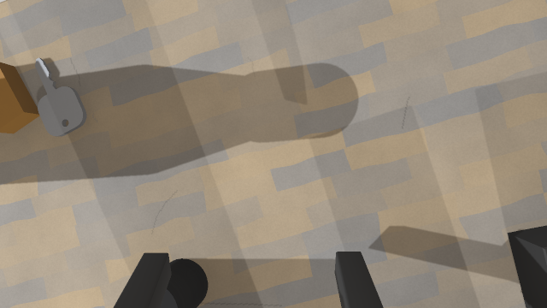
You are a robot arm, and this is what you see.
Operator: Give me the depth of the cylinder at <186, 285>.
Robot: 7.1in
Operator: Depth reading at the block at <15, 101>?
Robot: 8.2in
Operator: I'd like to know how much farther the key at <59, 104> is than the point at <470, 251> from where the camera is.
Robot: 1.1in
Operator: Tell me the distance from the viewpoint to the point at <291, 114>.
Robot: 7.9in
Operator: Order the point at <476, 301> and the point at <22, 37> by distance to the camera: which is closest?
Robot: the point at <476, 301>
Operator: Find the depth of the point at <431, 97>.
Robot: 7.5in
Operator: Taking depth into account, what's the distance between the point at <291, 114> and the key at <59, 104>?
Robot: 4.9in
Operator: Compute the depth of the point at <183, 185> in camera coordinates.
Robot: 8.2in
